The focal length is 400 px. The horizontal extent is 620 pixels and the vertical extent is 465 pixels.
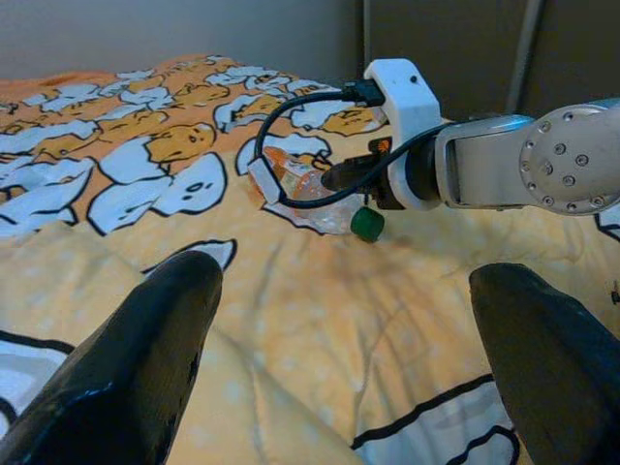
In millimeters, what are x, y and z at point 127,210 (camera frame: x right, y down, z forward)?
(-214, -28, 455)

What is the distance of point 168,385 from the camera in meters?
0.071

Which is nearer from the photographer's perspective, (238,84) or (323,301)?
(323,301)

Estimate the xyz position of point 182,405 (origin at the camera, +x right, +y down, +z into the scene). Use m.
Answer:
(-0.027, 0.036, 0.083)

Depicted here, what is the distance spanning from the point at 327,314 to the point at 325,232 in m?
0.100

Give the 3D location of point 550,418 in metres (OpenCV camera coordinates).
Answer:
(0.043, 0.033, 0.070)

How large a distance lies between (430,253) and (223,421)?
8.98 inches

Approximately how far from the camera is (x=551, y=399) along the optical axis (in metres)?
0.070

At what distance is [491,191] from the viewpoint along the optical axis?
0.793ft

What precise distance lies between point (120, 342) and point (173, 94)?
34.69 inches

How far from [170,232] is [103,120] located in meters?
0.484

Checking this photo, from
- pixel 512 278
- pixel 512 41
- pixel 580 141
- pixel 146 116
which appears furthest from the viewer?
pixel 512 41

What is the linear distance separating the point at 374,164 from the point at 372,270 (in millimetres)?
94

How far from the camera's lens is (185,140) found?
61.3cm

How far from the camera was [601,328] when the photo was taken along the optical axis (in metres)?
0.068

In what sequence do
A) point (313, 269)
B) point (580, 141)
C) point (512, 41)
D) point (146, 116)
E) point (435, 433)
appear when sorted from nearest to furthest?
point (580, 141) → point (435, 433) → point (313, 269) → point (146, 116) → point (512, 41)

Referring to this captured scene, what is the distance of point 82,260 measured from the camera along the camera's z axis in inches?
12.65

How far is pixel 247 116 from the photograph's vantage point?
659 millimetres

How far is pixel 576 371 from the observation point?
64 mm

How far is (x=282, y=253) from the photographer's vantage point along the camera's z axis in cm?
36.6

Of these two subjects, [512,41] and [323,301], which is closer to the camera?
[323,301]

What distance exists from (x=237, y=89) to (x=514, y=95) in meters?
0.795
